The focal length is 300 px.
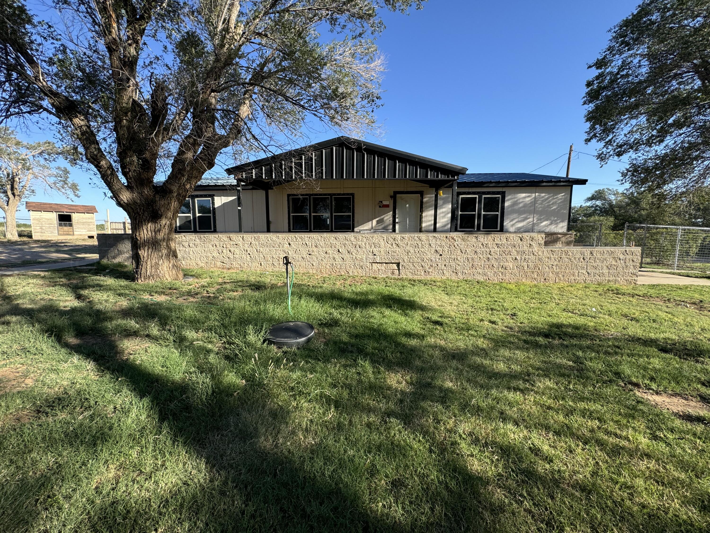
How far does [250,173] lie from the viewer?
9.94m

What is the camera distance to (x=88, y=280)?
22.7ft

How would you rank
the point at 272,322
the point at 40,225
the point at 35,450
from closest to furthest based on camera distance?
the point at 35,450 → the point at 272,322 → the point at 40,225

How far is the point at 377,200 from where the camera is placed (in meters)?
12.5

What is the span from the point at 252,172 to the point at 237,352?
822 centimetres

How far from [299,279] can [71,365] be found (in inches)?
211

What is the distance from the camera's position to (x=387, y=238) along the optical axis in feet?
29.2

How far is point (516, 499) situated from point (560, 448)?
2.07 ft

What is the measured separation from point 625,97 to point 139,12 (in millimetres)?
15810

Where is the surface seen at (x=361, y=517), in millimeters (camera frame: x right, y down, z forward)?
(35, 1249, 1486)

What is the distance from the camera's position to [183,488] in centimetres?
159

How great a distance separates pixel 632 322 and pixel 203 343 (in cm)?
652

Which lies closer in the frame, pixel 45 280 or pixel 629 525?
pixel 629 525

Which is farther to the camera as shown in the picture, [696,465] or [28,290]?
[28,290]

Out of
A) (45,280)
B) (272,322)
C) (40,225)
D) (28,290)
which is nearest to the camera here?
(272,322)

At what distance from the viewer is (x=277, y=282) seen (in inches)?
288

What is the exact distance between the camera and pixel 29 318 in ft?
13.0

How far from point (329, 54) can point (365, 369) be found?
23.9 feet

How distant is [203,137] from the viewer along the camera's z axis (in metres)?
6.32

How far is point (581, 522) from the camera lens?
1.49 meters

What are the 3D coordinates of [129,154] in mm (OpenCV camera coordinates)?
(-4590, -2275, 6070)

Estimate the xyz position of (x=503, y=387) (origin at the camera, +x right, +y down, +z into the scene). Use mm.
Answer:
(1381, 1131, 2777)
